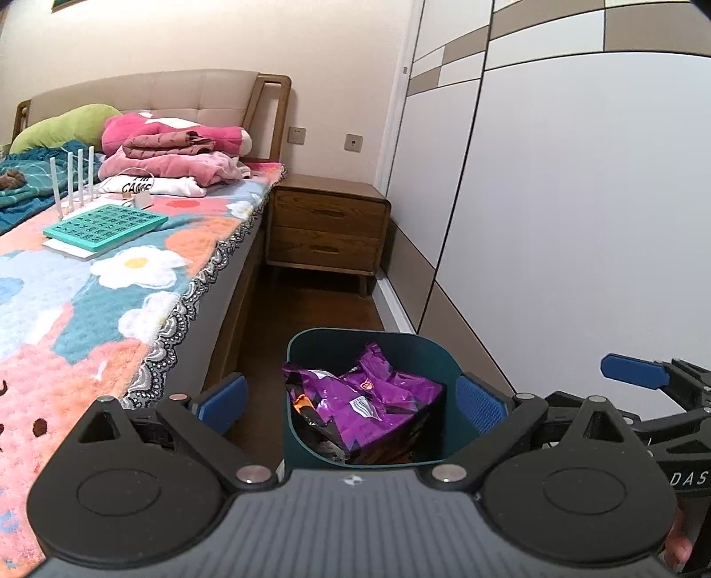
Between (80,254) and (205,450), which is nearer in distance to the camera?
(205,450)

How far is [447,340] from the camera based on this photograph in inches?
32.39

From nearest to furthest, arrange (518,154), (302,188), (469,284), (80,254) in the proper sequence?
(80,254), (518,154), (469,284), (302,188)

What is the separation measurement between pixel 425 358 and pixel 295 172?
1311 mm

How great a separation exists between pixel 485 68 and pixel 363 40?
0.928m

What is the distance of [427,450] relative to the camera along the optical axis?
0.432 m

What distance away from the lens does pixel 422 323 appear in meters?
0.989

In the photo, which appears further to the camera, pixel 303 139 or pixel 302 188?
pixel 303 139

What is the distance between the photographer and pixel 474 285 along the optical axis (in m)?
0.721

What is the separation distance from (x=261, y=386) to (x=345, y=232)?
0.700 meters

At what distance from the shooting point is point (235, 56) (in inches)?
47.21

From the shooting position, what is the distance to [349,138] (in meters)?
1.483

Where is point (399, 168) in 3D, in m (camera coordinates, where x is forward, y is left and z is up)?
(1.371, -0.215, 0.551)

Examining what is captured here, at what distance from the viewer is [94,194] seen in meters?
0.731

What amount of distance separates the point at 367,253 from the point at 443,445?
1.043m

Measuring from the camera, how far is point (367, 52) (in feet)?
4.225

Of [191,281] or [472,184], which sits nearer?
[191,281]

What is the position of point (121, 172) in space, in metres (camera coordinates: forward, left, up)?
(0.795, 0.700, 0.376)

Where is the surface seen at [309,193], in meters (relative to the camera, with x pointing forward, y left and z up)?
(1.236, 0.155, 0.388)

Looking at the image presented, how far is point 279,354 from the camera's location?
103.7cm

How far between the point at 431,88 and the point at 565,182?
0.860 meters

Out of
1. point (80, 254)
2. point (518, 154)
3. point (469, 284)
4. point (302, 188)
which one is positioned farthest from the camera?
point (302, 188)

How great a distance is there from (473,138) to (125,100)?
1.507 m
